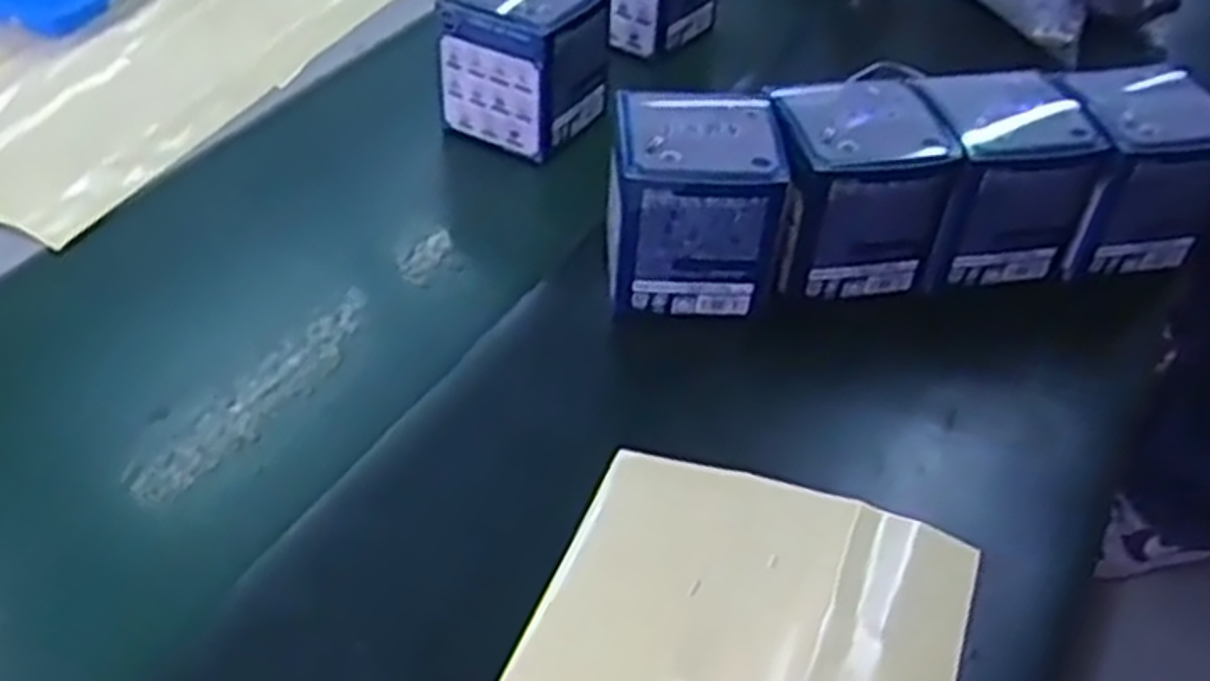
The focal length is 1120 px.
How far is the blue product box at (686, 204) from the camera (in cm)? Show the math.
Edge pixels: (696, 93), (696, 315)
True size: about 11.9 cm
Size in pixels = 315 - 93 = 222 px
Distance = focal length * true size / size in pixels = 1120 * 11.9 / 222 = 60.0 cm
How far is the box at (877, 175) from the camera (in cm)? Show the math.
Edge pixels: (865, 79), (865, 297)
True size: about 11.9 cm
Size in pixels = 297 - 79 = 218 px
Distance = focal length * true size / size in pixels = 1120 * 11.9 / 218 = 61.1 cm
